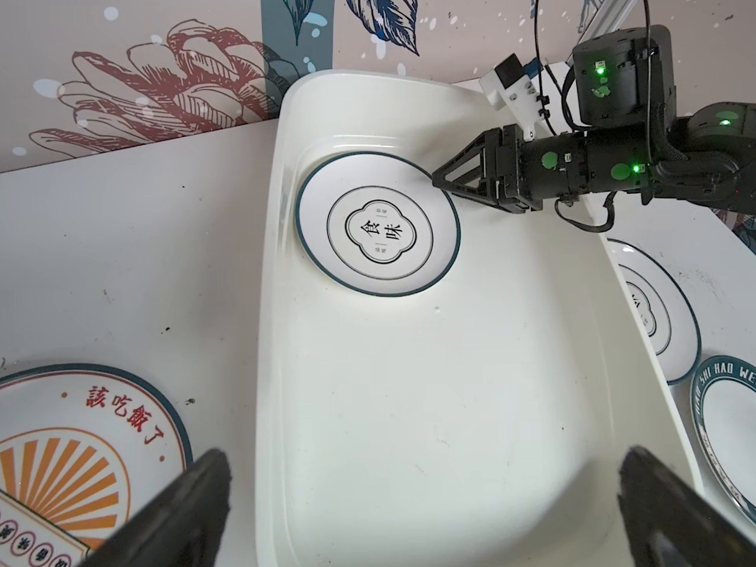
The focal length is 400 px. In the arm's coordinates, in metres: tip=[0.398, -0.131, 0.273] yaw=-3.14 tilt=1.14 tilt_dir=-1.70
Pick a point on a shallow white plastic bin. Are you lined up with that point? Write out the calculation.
Shallow white plastic bin: pixel (455, 407)
Where the gripper would land if lowered straight down: (322, 538)
Offset right in the picture ≈ 0.106 m
Offset up in the picture ≈ 0.092 m
Picture right, in the arm's axes = (cos(yaw), sin(yaw)) = (cos(-3.14), sin(-3.14)) = (-1.000, -0.002)
Picture up, in the arm's axes = (-sin(yaw), cos(yaw)) = (0.002, -1.000)
Move = offset right × picture right + offset up × picture up = 0.106 × (-1.000, -0.002) + 0.092 × (0.002, -1.000) = (-0.106, -0.092) m
Goal = tip + move = (0.398, -0.131) + (-0.106, -0.092) = (0.292, -0.223) m
Length of the move = √((-0.106)² + (-0.092)²) = 0.140 m
Lined up (within 0.02 m)? 0.140 ≥ 0.02, so no
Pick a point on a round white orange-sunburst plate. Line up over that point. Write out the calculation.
Round white orange-sunburst plate: pixel (15, 479)
Where the gripper would land if lowered straight down: (322, 538)
Offset right in the picture ≈ -0.197 m
Offset up in the picture ≈ 0.026 m
Picture right, in the arm's axes = (cos(yaw), sin(yaw)) = (cos(-3.14), sin(-3.14)) = (-1.000, -0.002)
Picture up, in the arm's axes = (-sin(yaw), cos(yaw)) = (0.002, -1.000)
Move = offset right × picture right + offset up × picture up = -0.197 × (-1.000, -0.002) + 0.026 × (0.002, -1.000) = (0.197, -0.026) m
Goal = tip + move = (0.398, -0.131) + (0.197, -0.026) = (0.595, -0.157) m
Length of the move = √(0.197² + (-0.026)²) = 0.199 m
Lined up to begin with (within 0.02 m)? 0.199 ≥ 0.02, so no
